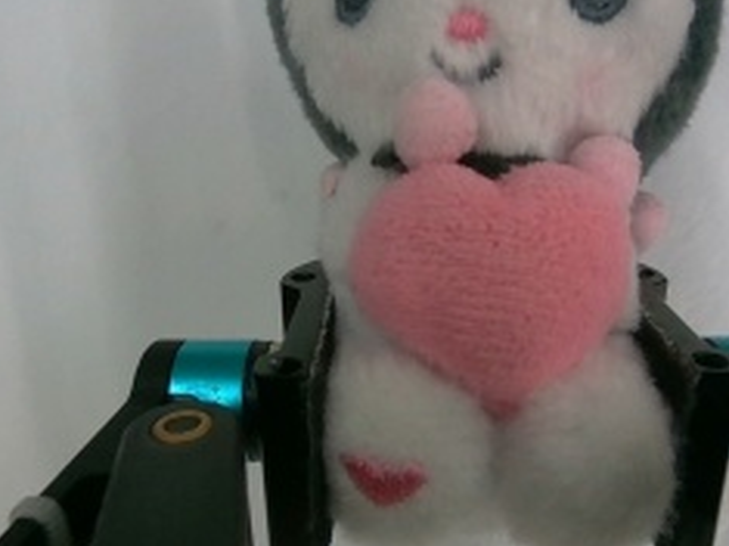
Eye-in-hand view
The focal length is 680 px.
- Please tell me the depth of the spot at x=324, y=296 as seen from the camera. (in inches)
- 3.6 inches
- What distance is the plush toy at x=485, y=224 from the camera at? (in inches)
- 2.7 inches
